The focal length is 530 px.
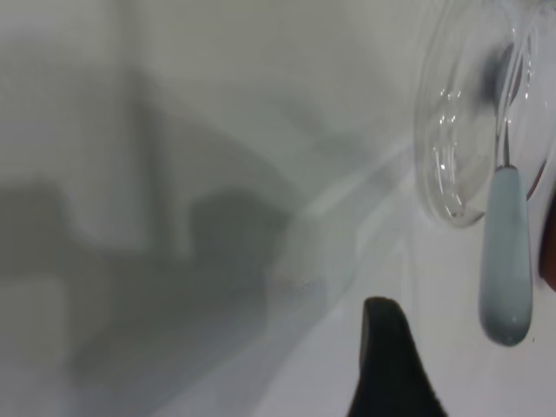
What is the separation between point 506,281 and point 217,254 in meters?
0.062

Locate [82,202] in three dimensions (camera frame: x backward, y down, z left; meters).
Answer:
(-0.088, -0.002, 0.033)

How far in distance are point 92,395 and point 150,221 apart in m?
0.033

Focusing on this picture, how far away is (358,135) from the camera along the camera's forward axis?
149 mm

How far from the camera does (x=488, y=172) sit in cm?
23.6

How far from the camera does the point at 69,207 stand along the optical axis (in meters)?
0.087

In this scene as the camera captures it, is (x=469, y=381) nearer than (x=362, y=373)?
No

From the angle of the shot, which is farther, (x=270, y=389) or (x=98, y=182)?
(x=270, y=389)

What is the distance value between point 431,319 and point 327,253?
0.094 meters

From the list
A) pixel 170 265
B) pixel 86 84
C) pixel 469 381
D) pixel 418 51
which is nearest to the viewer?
pixel 86 84

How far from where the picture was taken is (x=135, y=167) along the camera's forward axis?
95 millimetres

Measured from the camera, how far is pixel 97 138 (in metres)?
0.088

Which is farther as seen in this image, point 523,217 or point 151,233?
point 523,217

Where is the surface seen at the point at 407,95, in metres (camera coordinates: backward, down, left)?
(-0.164, -0.037, -0.038)

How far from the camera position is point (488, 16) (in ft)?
0.647

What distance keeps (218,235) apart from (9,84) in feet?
0.169

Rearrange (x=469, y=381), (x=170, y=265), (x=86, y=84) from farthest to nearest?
(x=469, y=381) > (x=170, y=265) > (x=86, y=84)

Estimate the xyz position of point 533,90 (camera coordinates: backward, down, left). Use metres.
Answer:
(-0.261, -0.060, -0.121)

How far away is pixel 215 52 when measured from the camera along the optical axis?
0.103 metres

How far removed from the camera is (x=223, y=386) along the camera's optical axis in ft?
0.417

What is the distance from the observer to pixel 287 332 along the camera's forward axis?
5.64 inches

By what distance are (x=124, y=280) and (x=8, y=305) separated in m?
0.021

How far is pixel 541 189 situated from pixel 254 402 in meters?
0.248
